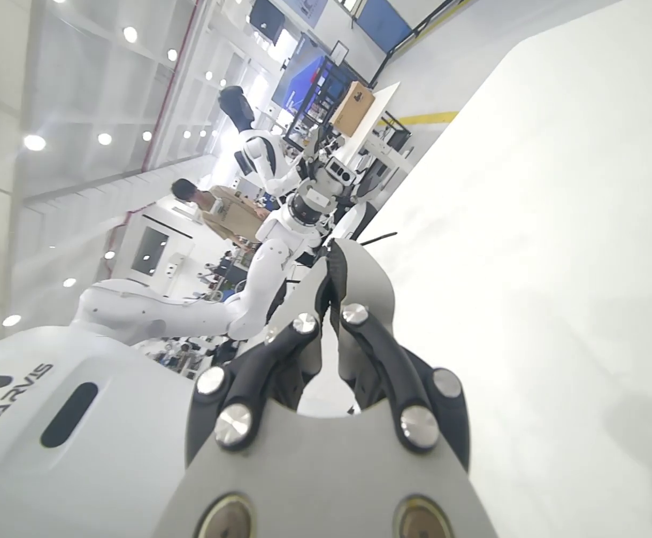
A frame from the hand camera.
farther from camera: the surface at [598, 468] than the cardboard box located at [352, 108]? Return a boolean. false
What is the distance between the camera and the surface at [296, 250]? Depth: 53.4 centimeters.
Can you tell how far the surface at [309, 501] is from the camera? Close to 4.9 centimeters.
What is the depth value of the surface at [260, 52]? Estimated at 412.2 centimeters.
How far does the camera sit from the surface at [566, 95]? Around 30.3 centimeters.
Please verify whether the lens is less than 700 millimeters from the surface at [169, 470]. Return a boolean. true
